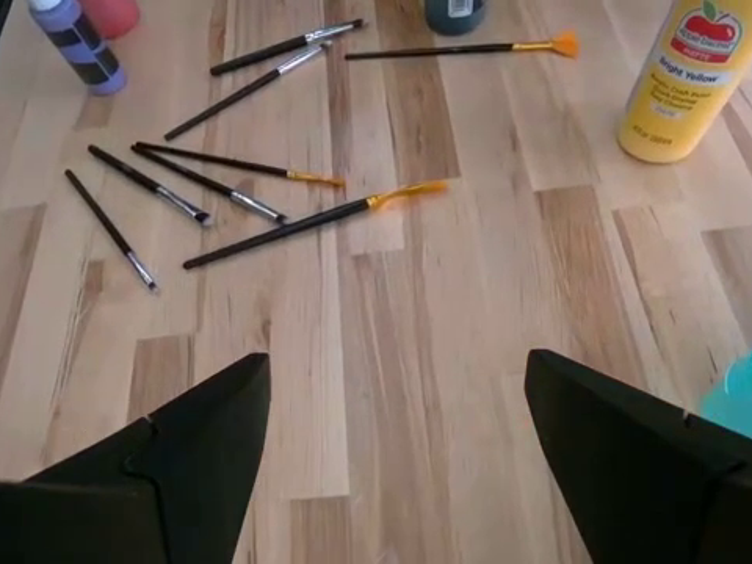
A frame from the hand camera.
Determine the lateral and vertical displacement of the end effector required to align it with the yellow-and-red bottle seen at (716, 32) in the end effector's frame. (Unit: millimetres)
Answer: About 161 mm to the right and 83 mm up.
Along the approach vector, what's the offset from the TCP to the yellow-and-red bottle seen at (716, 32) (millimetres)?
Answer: It's 174 mm.
